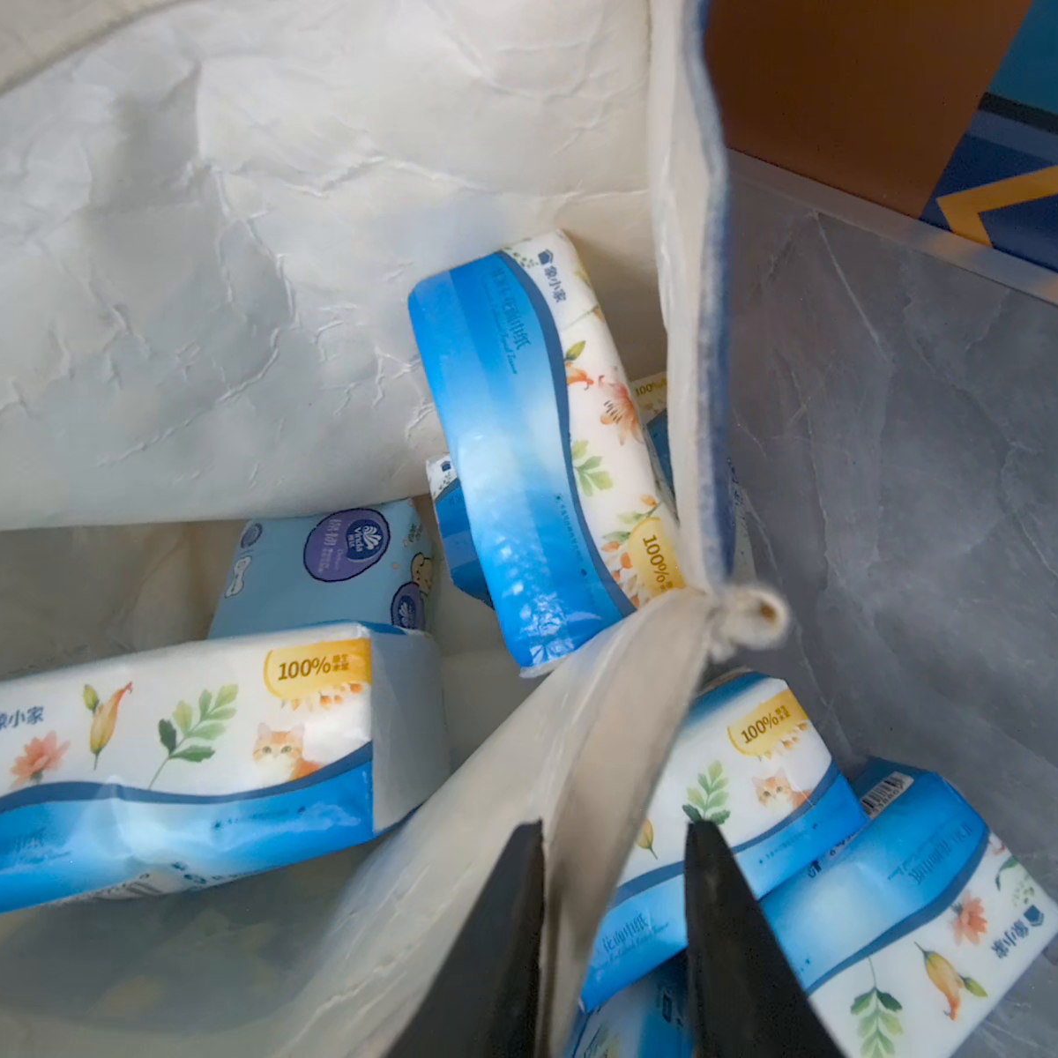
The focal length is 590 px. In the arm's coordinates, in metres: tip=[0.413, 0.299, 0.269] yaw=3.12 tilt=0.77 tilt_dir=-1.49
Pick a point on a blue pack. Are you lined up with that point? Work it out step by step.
Blue pack: pixel (347, 563)
Going straight down, the gripper lands at: (619, 855)
Gap right in the picture ≈ -0.153 m
Gap up in the picture ≈ 0.087 m
Picture right, in the arm's axes = (cos(yaw), sin(yaw)) = (cos(3.12), sin(3.12)) = (-1.000, 0.022)
Picture up, in the arm's axes = (-sin(yaw), cos(yaw)) = (-0.022, -1.000)
Move = gap right · picture right + gap up · picture up = -0.153 · (-1.000, 0.022) + 0.087 · (-0.022, -1.000) = (0.151, -0.090) m
New position = tip + move = (0.413, 0.299) + (0.151, -0.090) = (0.564, 0.209) m
Distance to move = √(0.151² + (-0.090)²) = 0.176 m
Lined up (within 0.02 m)? 0.176 ≥ 0.02, so no
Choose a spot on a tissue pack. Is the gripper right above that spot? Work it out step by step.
Tissue pack: pixel (195, 765)
Going straight down, the gripper lands at: (619, 855)
Gap right in the picture ≈ -0.128 m
Gap up in the picture ≈ 0.006 m
Picture right, in the arm's axes = (cos(yaw), sin(yaw)) = (cos(3.12), sin(3.12)) = (-1.000, 0.022)
Picture up, in the arm's axes = (-sin(yaw), cos(yaw)) = (-0.022, -1.000)
Move = gap right · picture right + gap up · picture up = -0.128 · (-1.000, 0.022) + 0.006 · (-0.022, -1.000) = (0.128, -0.009) m
New position = tip + move = (0.413, 0.299) + (0.128, -0.009) = (0.541, 0.290) m
Distance to move = √(0.128² + (-0.009)²) = 0.128 m
Lined up (within 0.02 m)? 0.128 ≥ 0.02, so no
